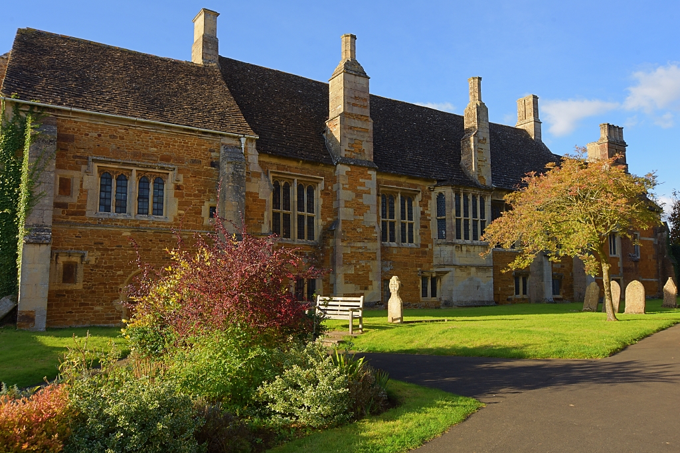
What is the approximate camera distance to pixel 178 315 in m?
8.62

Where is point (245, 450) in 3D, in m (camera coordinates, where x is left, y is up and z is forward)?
(1.10, -2.61, 6.23)

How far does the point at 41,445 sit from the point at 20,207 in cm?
1317

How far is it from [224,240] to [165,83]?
26.3ft

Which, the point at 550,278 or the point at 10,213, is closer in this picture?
the point at 10,213

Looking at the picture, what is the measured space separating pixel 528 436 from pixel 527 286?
2431 centimetres

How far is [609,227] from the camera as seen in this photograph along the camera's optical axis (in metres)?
19.2

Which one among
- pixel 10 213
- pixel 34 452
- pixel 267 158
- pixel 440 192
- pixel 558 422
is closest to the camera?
pixel 34 452

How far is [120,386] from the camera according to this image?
663 centimetres

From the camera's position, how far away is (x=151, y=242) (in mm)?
17719

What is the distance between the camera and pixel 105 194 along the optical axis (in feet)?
57.4

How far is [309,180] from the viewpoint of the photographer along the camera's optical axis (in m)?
22.0

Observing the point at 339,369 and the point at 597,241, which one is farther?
the point at 597,241

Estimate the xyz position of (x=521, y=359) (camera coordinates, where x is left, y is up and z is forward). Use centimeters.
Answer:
(-394, -290, 1163)

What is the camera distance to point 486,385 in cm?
913

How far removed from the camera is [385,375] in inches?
376

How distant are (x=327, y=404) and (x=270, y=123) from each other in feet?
55.1

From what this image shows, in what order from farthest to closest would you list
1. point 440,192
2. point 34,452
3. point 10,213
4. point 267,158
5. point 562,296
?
point 562,296 > point 440,192 > point 267,158 > point 10,213 > point 34,452

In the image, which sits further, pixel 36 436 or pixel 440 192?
pixel 440 192

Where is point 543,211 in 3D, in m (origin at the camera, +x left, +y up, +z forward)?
(-7.67, 0.58, 20.19)

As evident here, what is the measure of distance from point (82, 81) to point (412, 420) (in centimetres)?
1669

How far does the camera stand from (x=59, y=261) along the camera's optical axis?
16188mm

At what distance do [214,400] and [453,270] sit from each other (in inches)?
742
